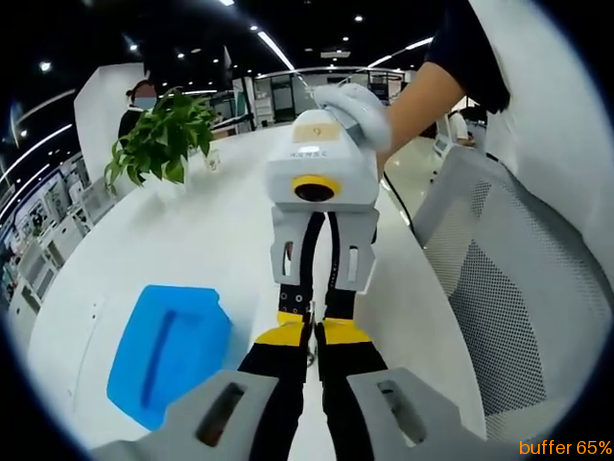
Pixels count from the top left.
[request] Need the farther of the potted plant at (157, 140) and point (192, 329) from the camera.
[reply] The potted plant at (157, 140) is the farther one.
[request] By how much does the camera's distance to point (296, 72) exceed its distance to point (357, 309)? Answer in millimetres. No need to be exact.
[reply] Approximately 3951 millimeters.
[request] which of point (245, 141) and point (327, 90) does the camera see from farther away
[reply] I'd go with point (245, 141).
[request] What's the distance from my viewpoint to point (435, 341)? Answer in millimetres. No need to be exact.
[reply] It's roughly 160 millimeters from the lens.
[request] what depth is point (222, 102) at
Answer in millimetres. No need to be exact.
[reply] Depth: 4039 millimeters.
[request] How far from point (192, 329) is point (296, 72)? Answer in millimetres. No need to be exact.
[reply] Around 5878 millimeters, point to point.
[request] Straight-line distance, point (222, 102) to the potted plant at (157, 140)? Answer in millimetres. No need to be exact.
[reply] Roughly 5159 millimeters in a straight line.
